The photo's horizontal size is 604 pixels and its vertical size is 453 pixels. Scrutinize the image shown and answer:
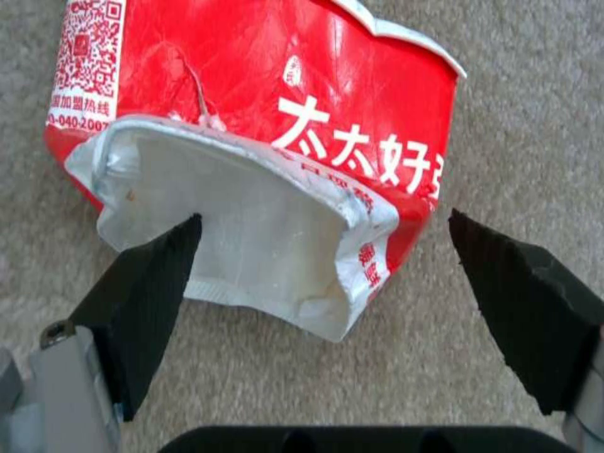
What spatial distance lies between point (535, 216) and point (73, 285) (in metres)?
0.30

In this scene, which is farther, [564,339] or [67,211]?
[67,211]

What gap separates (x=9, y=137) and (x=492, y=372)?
0.30 metres

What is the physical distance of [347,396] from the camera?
186 mm

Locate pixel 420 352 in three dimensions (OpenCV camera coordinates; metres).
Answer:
(0.078, 0.063, 0.201)

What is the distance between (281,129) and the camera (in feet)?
0.44

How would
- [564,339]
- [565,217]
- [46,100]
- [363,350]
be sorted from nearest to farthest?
[564,339]
[46,100]
[363,350]
[565,217]

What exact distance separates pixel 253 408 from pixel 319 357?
0.04 meters

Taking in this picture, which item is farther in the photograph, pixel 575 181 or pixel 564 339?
pixel 575 181

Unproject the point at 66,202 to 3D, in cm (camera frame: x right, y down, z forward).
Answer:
(-11.0, -0.8, 14.2)

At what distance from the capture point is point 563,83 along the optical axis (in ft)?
0.77

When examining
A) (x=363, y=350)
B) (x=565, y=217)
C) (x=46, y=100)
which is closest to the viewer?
(x=46, y=100)

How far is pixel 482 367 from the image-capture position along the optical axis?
0.22 metres

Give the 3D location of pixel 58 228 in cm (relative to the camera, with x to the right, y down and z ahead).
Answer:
(-11.3, 0.1, 14.1)

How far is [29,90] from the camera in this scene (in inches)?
5.40

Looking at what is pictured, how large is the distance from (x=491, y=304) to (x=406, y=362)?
10.9 cm

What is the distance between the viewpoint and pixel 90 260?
14.5 centimetres

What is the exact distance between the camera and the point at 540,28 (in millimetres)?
228

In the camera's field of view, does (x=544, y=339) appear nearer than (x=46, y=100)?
Yes

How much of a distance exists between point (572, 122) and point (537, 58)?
0.05m

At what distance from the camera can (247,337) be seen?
0.552ft

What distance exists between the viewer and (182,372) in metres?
0.16

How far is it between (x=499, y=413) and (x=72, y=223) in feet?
0.93
